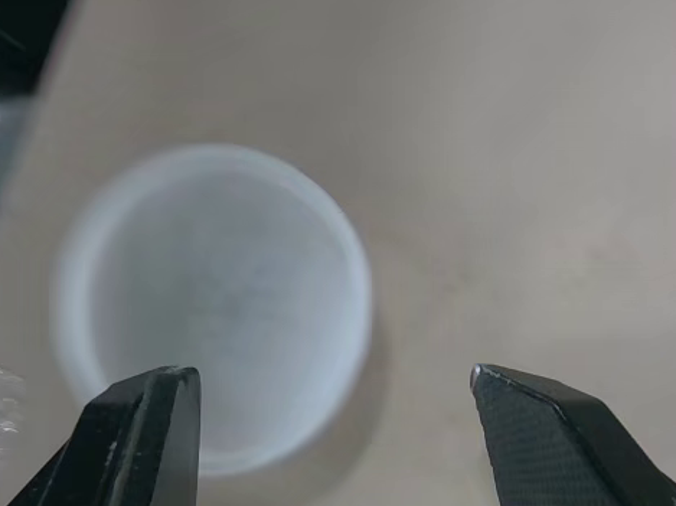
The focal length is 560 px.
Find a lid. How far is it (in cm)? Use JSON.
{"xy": [215, 302], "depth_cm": 11.8}
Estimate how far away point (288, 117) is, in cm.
11.8
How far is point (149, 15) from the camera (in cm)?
12.3
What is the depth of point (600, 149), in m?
0.11
